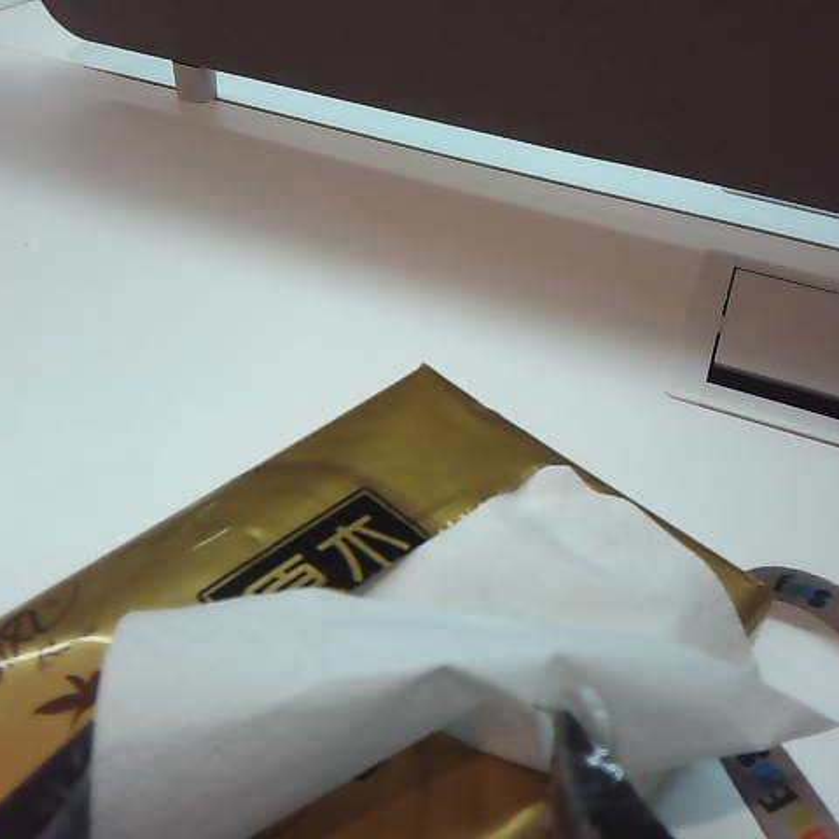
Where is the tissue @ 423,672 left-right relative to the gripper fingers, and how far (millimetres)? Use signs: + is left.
-10
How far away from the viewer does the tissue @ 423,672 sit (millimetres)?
106
